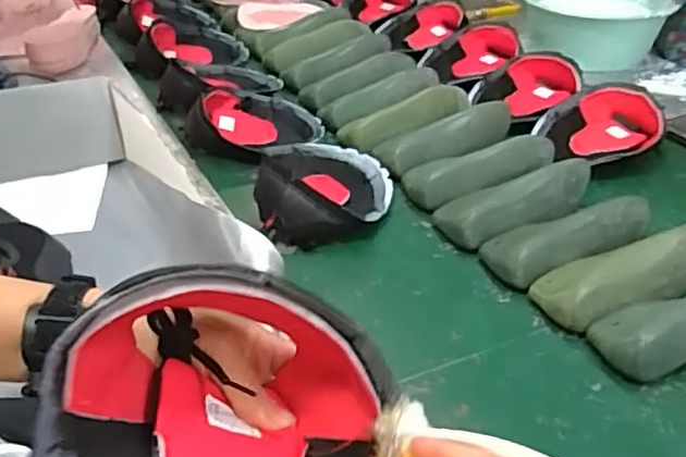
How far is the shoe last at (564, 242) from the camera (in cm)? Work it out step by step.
Opposite edges: (490, 271), (647, 201)
Actual size: about 23.5 cm
Size in pixels = sqrt((647 - 490)^2 + (271 - 201)^2) = 172 px
Focal length: about 660 px
Depth = focal length * actual size / size in pixels = 660 * 23.5 / 172 = 90.2 cm
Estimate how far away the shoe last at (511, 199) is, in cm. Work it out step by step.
Opposite edges: (437, 229), (591, 169)
Actual size: about 24.3 cm
Size in pixels = sqrt((591 - 437)^2 + (229 - 169)^2) = 165 px
Depth = focal length * actual size / size in pixels = 660 * 24.3 / 165 = 97.2 cm
